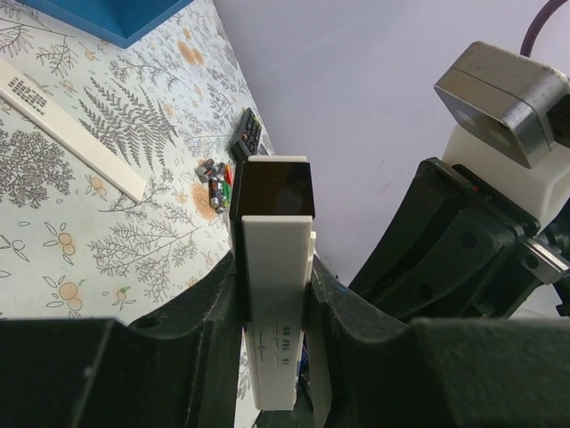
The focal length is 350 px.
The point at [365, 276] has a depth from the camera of 18.7 centimeters.
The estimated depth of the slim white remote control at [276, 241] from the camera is 9.4 centimeters.
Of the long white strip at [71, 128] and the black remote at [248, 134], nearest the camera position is the long white strip.
